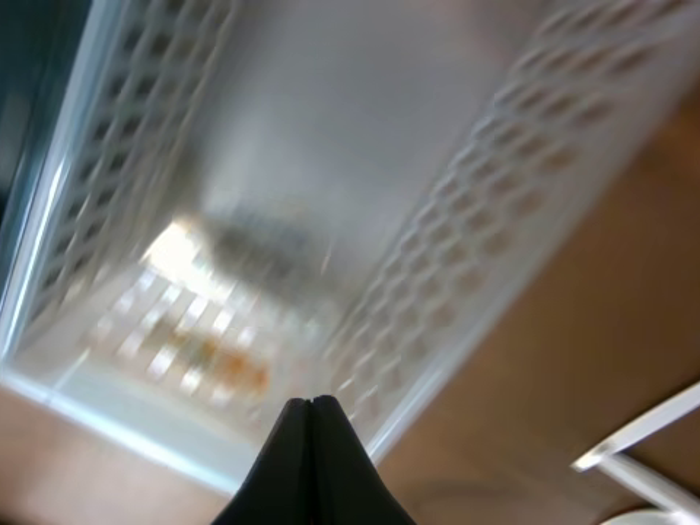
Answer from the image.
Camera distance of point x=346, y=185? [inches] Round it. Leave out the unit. 8
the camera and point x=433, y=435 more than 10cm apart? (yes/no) yes
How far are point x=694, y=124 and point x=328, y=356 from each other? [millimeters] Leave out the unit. 181
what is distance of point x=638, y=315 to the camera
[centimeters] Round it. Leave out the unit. 23
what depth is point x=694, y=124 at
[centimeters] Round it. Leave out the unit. 20
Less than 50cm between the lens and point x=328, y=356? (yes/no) yes
